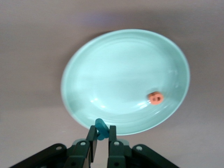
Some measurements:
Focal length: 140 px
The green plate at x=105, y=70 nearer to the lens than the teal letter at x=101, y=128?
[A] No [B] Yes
A

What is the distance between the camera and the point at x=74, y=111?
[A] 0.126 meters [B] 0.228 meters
B

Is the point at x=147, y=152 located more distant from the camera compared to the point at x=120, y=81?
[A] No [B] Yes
A

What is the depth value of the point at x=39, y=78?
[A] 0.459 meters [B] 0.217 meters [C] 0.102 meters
B

